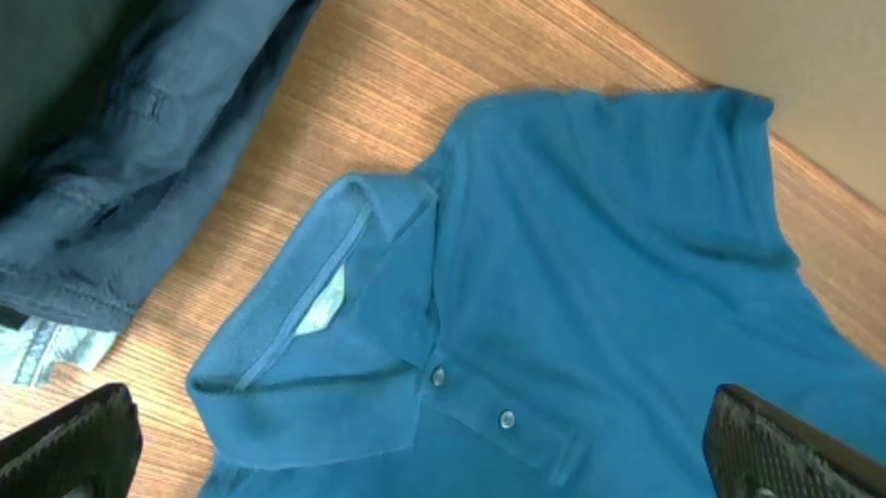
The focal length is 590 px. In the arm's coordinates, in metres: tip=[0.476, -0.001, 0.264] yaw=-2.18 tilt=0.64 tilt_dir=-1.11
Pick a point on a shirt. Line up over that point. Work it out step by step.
Shirt: at (504, 314)
Going straight down, the gripper lands at: (268, 300)
Error right in the image ≈ 0.158 m
Error up in the image ≈ -0.012 m
Image right, in the arm's axes = (cos(yaw), sin(yaw)) = (cos(-2.18), sin(-2.18)) = (-0.572, -0.820)
Image up, in the arm's axes = (-sin(yaw), cos(yaw)) = (0.820, -0.572)
Move = error right × image right + error up × image up = 0.158 × (-0.572, -0.820) + (-0.012) × (0.820, -0.572) = (-0.100, -0.123) m
New position = tip + move = (0.476, -0.001) + (-0.100, -0.123) = (0.376, -0.124) m
Length of the move = √((-0.100)² + (-0.123)²) = 0.159 m
Lined up before the move (within 0.02 m)? 0.159 ≥ 0.02, so no
